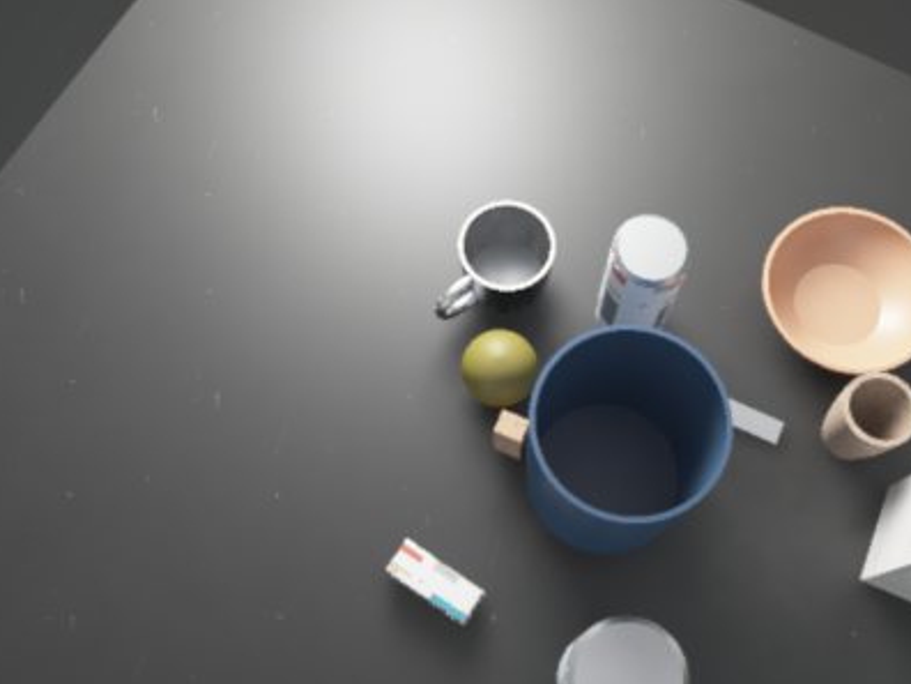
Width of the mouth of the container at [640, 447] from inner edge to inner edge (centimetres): 11.5
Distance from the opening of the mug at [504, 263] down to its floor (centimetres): 6.0
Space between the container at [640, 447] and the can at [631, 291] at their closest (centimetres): 4.1
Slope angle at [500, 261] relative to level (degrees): 0
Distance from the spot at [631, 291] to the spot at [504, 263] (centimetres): 15.5
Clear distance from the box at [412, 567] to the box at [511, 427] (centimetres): 9.3
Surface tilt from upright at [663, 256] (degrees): 90
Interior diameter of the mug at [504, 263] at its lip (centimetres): 6.7
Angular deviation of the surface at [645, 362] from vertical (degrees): 1
